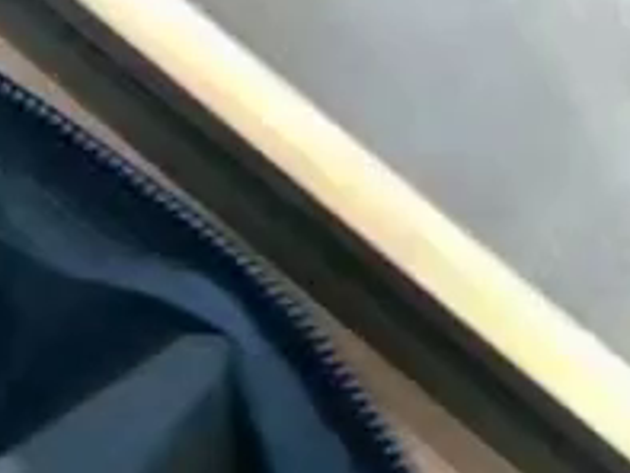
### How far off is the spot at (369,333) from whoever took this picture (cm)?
29.7

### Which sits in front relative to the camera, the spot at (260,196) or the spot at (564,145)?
spot at (260,196)

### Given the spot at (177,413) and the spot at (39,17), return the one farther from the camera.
spot at (39,17)

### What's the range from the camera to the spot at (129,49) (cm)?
29.8

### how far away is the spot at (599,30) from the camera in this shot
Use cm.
125.7

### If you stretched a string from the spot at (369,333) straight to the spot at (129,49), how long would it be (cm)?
10.6

